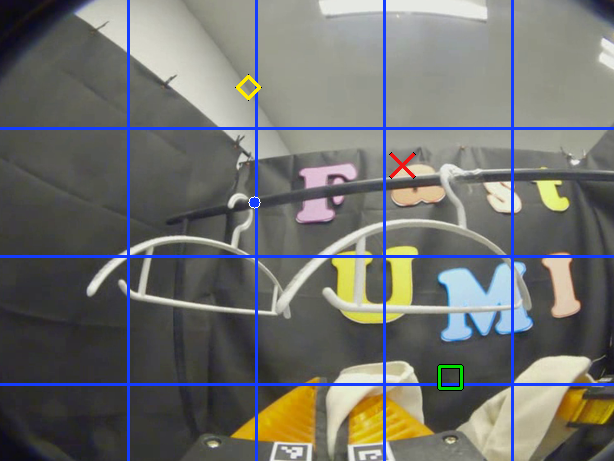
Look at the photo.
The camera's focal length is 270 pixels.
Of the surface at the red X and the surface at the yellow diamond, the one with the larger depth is the surface at the yellow diamond.
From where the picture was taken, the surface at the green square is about 0.613 meters away.
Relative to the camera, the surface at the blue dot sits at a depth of 0.410 meters.
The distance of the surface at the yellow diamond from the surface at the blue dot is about 2.482 meters.
